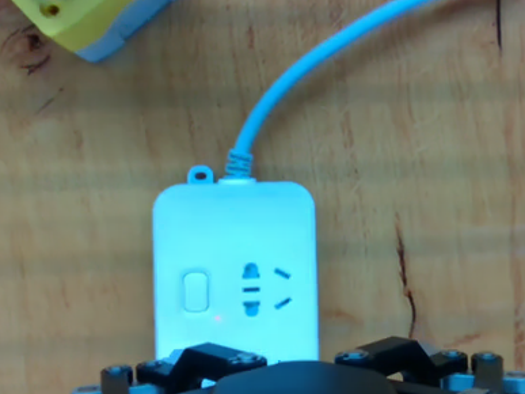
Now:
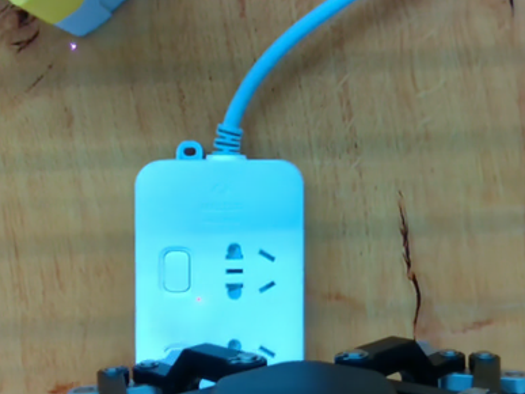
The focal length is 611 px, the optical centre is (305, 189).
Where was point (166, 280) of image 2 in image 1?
[185, 301]
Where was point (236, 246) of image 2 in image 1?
[252, 265]
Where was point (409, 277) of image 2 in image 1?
[405, 294]
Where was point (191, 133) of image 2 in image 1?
[200, 157]
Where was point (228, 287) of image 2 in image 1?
[245, 305]
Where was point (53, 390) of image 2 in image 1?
out of view
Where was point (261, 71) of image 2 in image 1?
[271, 100]
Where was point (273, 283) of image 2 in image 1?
[289, 300]
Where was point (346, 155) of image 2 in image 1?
[347, 180]
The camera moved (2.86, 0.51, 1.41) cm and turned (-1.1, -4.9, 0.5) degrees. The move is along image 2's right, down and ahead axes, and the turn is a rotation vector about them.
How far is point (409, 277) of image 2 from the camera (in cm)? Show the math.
Same point in image 1: (405, 294)
Lens distortion: small
Corrected for the turn = (405, 294) rotated by (1.1, 4.9, -0.5) degrees = (460, 283)
Disparity in x = 460 - 409 = 51 px
Pixels from centre = 460 - 305 = 155 px
Depth = (focal length * move right - pixels from centre * move ahead) / disparity = (611 * 2.86 - 155 * 1.41) / 51 = (1747.46 - 218.55) / 51 = 1528.91 / 51 = 30.0 cm
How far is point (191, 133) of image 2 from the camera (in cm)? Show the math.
Same point in image 1: (200, 157)
Lens distortion: small
Corrected for the turn = (200, 157) rotated by (1.1, 4.9, -0.5) degrees = (253, 146)
Disparity in x = 253 - 191 = 62 px
Pixels from centre = 253 - 305 = -52 px
Depth = (focal length * move right - pixels from centre * move ahead) / disparity = (611 * 2.86 - (-52) * 1.41) / 62 = (1747.46 - (-73.32)) / 62 = 1820.78 / 62 = 29.4 cm
